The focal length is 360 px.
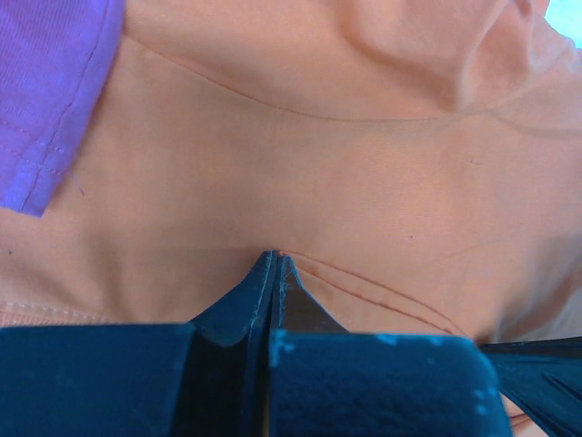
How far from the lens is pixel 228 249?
0.476 ft

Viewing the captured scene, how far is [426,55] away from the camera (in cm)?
14.1

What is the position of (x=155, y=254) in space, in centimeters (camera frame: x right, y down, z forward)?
(-5.1, 1.2, 13.7)

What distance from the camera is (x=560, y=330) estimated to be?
22.3 centimetres

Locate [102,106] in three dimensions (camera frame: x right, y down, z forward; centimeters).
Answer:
(-6.2, -3.8, 11.7)

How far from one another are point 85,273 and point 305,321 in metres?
0.095

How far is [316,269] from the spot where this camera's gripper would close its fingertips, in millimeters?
20

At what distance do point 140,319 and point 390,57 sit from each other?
0.143 metres

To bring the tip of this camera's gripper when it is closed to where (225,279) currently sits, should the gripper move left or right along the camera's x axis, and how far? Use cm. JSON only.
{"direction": "left", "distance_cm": 2.2}

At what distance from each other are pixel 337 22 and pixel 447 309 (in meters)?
0.150

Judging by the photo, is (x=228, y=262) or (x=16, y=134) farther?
(x=228, y=262)

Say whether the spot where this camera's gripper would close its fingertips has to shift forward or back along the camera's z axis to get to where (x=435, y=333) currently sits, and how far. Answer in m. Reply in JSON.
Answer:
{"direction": "forward", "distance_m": 0.043}

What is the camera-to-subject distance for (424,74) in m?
0.145

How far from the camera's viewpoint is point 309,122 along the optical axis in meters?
0.138

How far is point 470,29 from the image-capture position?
5.12 inches

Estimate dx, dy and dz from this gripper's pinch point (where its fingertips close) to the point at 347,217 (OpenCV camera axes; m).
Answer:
(0.031, -0.019, 0.007)

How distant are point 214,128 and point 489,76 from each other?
0.387 feet

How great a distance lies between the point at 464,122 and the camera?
15.8 cm

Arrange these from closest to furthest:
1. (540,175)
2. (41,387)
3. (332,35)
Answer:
(41,387) < (332,35) < (540,175)

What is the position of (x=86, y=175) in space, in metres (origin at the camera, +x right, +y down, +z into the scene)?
(-0.070, -0.016, 0.122)

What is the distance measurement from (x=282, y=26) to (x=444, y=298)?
5.91 inches

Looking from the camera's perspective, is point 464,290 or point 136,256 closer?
point 136,256

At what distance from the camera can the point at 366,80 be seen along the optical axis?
0.140 metres

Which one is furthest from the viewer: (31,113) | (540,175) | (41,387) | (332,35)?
(540,175)

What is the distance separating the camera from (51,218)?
123mm

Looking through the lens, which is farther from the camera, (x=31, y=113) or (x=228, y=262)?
(x=228, y=262)

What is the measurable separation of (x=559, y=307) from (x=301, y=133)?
7.82 inches
